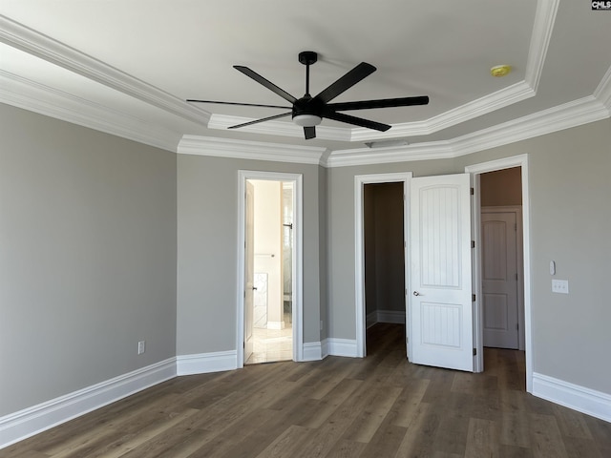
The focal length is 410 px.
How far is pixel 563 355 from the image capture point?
12.3ft

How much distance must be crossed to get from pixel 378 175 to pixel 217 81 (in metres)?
2.57

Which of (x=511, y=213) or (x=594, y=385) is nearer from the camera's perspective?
(x=594, y=385)

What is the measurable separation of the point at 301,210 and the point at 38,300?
9.69ft

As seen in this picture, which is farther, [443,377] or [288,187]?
[288,187]

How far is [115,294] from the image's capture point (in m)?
3.89

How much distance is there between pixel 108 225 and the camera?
3.83m

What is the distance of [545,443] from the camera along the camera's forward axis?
3018mm

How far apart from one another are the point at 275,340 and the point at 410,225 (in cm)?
282

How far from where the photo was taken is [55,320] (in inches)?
132

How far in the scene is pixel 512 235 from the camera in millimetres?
5656

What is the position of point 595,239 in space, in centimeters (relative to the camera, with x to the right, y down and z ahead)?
(252, 9, 355)

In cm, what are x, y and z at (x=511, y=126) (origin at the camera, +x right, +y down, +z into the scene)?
(209, -104, 415)

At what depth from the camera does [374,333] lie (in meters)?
6.73

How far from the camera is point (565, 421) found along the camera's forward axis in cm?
339

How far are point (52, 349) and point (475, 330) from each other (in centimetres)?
423

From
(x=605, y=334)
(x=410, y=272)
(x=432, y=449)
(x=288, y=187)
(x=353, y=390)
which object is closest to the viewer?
(x=432, y=449)

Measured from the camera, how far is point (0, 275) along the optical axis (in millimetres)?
2979

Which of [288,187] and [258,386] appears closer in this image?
[258,386]

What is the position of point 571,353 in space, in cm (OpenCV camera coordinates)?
(240, 113, 370)

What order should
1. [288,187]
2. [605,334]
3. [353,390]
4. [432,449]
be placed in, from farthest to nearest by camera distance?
[288,187] > [353,390] > [605,334] > [432,449]

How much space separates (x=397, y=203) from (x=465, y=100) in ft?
12.4

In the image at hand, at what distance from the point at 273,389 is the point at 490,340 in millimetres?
3335
